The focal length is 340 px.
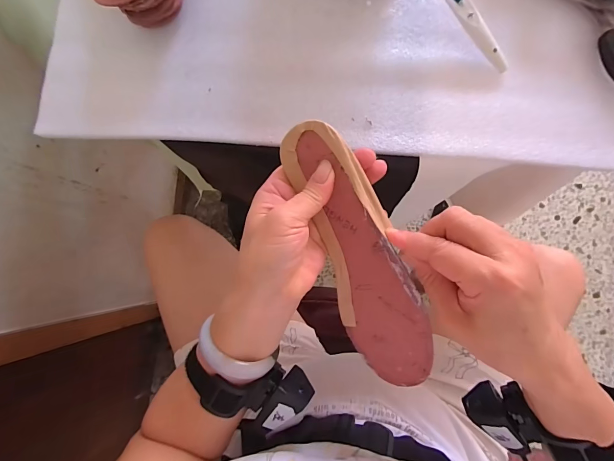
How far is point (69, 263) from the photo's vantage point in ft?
2.042

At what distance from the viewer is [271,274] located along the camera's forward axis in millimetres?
233

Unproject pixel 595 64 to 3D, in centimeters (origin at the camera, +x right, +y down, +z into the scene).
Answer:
(23.9, -13.7, 27.9)

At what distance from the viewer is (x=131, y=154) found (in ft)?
2.423

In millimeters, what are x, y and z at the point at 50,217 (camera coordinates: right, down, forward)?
(-428, -22, 564)

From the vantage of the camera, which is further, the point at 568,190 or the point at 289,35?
the point at 568,190

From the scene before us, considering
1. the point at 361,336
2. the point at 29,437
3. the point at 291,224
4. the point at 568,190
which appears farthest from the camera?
the point at 568,190

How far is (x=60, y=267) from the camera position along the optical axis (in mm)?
601

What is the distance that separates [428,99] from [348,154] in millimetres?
96

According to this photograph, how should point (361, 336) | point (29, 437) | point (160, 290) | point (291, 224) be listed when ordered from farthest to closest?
1. point (29, 437)
2. point (160, 290)
3. point (361, 336)
4. point (291, 224)

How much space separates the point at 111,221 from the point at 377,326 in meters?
0.646

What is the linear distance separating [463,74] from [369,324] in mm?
225

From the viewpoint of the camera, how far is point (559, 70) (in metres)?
0.282

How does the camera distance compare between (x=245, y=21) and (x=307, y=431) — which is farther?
(x=307, y=431)

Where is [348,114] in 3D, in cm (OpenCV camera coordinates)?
(3.5, -9.9, 28.6)

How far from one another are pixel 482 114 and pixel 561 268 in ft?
1.134

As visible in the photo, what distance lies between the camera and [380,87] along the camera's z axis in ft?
0.942

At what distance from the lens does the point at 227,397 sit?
276 mm

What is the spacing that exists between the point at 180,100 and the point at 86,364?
2.163 feet

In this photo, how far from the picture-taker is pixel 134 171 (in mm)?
759

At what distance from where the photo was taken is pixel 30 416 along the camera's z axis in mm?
585

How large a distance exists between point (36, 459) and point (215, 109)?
716 millimetres

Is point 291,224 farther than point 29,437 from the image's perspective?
No
